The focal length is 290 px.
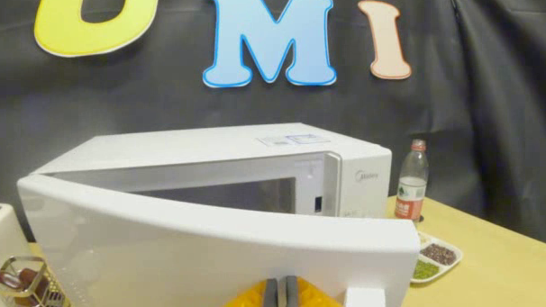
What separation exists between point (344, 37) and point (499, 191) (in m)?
0.814

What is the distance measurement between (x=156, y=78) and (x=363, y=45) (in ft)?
1.951

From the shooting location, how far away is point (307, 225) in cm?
15.4

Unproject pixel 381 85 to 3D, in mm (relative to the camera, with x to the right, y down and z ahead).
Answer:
(333, -236, 820)

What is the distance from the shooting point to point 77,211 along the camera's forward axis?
0.570ft

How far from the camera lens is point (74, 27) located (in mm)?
466

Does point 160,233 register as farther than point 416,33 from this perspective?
No

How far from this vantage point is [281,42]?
2.255 ft

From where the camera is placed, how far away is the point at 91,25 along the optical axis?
0.484 m

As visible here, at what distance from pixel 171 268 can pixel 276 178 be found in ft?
0.666

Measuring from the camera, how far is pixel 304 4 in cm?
69.3

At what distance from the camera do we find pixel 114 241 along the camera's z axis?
17.0 cm

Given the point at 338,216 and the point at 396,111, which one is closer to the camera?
the point at 338,216

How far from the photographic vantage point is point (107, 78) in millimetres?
532

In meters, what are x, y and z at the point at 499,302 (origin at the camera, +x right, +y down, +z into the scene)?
(0.368, 0.282, 0.297)

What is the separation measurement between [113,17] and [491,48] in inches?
46.82

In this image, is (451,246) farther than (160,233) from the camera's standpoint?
Yes

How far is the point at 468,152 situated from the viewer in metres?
0.940

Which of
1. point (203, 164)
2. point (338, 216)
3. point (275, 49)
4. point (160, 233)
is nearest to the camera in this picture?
point (160, 233)

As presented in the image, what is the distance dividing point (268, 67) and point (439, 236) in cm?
61.6

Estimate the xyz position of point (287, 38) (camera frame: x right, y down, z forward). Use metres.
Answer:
(0.037, -0.340, 0.693)

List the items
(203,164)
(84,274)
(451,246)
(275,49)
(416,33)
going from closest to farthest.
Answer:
1. (84,274)
2. (203,164)
3. (451,246)
4. (275,49)
5. (416,33)

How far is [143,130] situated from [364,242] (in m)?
0.582
